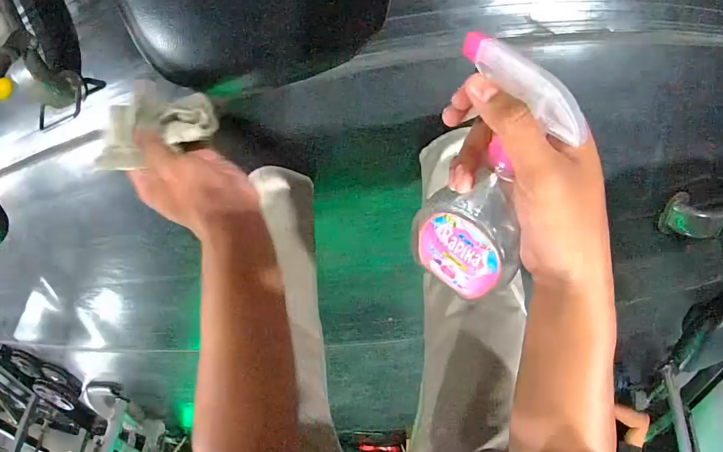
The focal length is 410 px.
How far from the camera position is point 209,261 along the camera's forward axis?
32.1cm

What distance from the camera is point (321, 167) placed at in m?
0.927

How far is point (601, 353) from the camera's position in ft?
0.784

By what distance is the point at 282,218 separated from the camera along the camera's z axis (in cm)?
76.3

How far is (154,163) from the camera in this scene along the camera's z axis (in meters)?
0.324

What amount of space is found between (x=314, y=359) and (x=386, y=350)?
0.927m

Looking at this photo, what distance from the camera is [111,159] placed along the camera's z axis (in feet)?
1.098

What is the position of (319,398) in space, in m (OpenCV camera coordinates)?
(-0.056, 0.255, 0.572)

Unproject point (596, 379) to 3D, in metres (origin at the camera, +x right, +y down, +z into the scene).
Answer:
(0.173, 0.107, 0.247)

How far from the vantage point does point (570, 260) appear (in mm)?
209

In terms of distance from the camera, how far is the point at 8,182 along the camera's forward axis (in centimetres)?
96.9

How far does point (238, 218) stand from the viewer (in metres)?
0.326

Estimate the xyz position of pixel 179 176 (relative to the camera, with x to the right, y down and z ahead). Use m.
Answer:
(-0.151, -0.041, 0.320)
